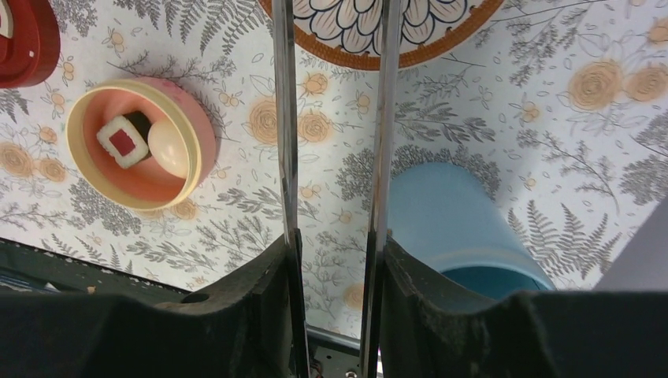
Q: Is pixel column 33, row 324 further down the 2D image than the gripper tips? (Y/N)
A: Y.
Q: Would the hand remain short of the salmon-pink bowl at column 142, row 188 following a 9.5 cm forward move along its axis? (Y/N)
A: Y.
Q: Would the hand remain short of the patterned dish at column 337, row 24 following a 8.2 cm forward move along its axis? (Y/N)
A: Y.
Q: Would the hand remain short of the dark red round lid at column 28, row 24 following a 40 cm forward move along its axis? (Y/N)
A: N.
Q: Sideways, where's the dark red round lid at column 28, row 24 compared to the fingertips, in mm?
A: 261 mm to the left.
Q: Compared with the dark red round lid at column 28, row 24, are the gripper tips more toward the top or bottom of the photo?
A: Bottom.
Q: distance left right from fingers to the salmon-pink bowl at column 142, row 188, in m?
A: 0.186 m to the left.
